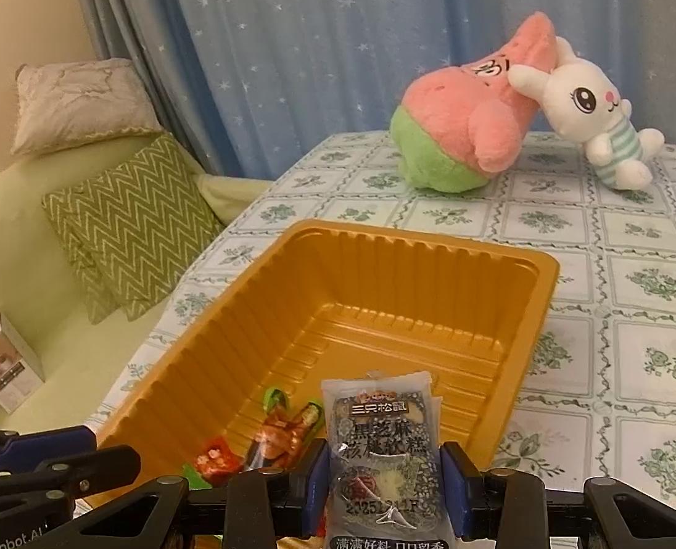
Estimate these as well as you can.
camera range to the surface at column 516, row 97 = 45.2 cm
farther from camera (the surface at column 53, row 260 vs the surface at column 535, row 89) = The surface at column 53, row 260
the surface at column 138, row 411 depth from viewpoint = 26.0 cm
